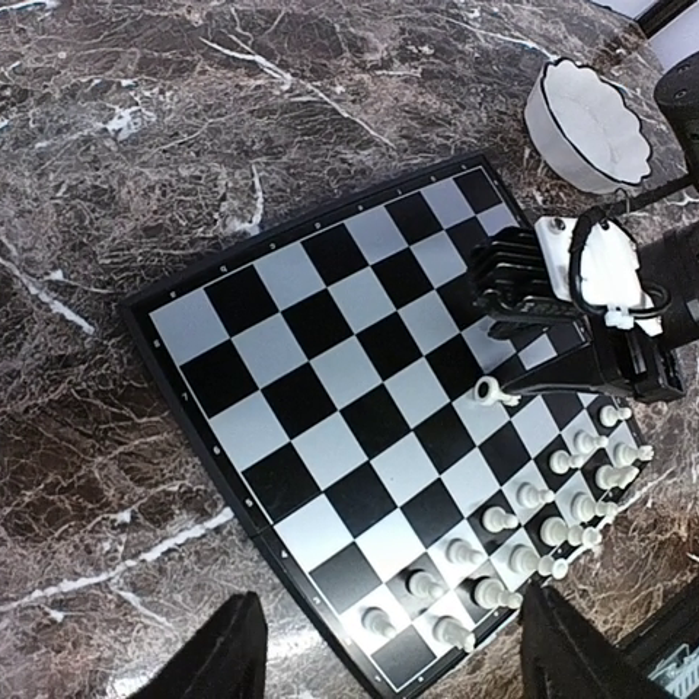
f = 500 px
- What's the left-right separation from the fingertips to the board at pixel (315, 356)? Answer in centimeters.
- 4.0 cm to the left.
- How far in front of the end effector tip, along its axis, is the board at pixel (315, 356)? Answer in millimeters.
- About 187 mm.
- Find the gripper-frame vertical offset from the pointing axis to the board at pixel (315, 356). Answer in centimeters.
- 2.7 cm down.
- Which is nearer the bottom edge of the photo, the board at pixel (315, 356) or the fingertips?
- The fingertips.
